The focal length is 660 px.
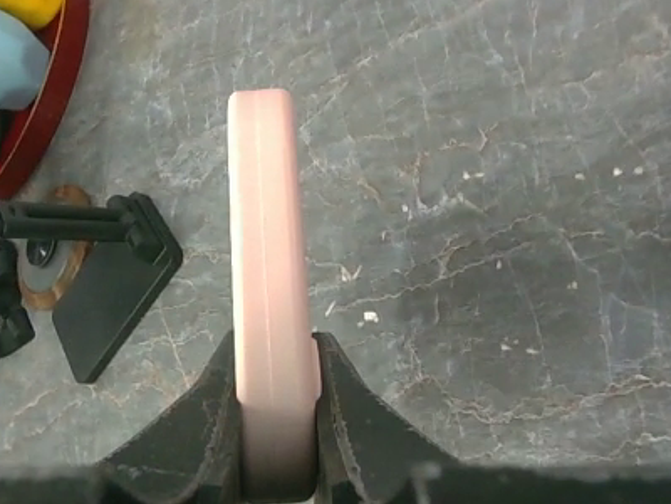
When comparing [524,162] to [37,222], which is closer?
[524,162]

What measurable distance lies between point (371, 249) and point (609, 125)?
4.41 inches

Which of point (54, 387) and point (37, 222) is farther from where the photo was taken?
point (54, 387)

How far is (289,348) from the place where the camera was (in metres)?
0.101

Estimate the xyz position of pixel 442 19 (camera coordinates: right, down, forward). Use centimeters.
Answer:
(5.0, -10.9, 31.2)

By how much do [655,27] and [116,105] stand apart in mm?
354

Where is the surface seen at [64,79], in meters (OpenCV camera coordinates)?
(-0.213, -0.135, 0.502)

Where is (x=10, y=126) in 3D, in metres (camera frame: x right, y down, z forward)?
(-0.284, -0.109, 0.554)

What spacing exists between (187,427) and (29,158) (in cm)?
48.8

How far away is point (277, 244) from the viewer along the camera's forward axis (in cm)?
10.6

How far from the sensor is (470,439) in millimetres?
259

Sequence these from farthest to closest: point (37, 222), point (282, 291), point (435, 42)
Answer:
point (37, 222) → point (435, 42) → point (282, 291)

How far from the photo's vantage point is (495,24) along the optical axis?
0.294m

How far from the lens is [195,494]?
0.059 m

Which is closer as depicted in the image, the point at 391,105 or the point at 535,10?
the point at 535,10

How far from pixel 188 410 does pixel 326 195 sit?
241 millimetres

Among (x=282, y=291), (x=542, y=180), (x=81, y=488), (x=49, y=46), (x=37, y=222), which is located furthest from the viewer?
(x=49, y=46)

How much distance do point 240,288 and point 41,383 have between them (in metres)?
0.405

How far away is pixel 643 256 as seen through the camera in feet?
0.778

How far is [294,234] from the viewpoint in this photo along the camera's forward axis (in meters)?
0.107

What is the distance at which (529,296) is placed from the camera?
25.8cm

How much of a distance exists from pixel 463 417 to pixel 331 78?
7.29 inches

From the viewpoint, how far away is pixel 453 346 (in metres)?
0.271
